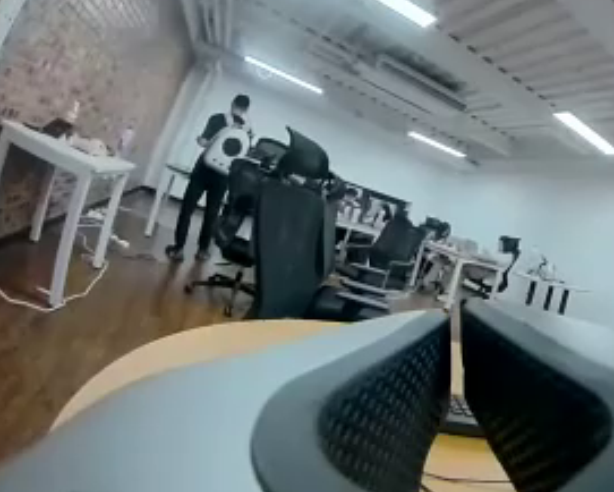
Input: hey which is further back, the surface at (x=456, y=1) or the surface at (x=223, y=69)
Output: the surface at (x=223, y=69)
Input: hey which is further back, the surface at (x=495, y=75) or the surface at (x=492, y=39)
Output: the surface at (x=495, y=75)
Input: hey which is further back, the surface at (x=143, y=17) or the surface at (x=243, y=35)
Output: the surface at (x=243, y=35)
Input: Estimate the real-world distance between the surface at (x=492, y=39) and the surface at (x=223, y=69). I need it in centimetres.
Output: 374 cm
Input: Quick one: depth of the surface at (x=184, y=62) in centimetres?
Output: 450 cm
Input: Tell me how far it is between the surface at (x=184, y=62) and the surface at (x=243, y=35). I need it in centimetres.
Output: 90 cm
